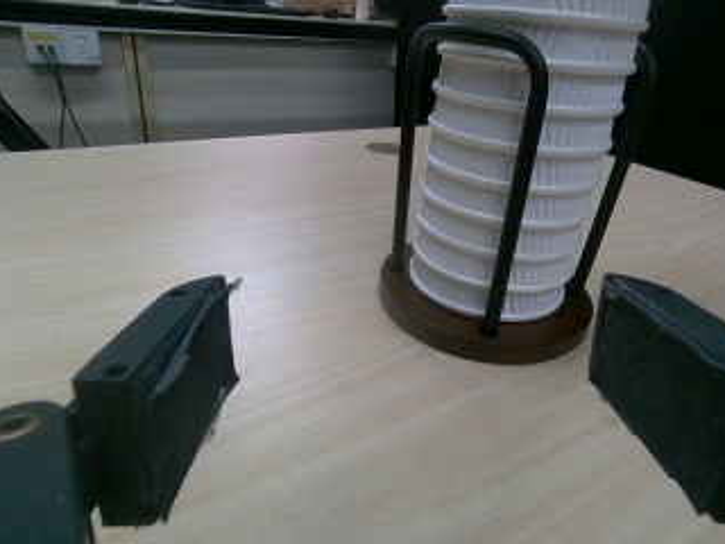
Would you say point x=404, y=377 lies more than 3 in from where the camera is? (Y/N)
Y

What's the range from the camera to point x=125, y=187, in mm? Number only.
368

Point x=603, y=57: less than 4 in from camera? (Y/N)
N

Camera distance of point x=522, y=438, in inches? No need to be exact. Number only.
7

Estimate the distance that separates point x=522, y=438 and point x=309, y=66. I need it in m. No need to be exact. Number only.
1.71

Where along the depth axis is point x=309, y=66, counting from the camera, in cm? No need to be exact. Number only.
169

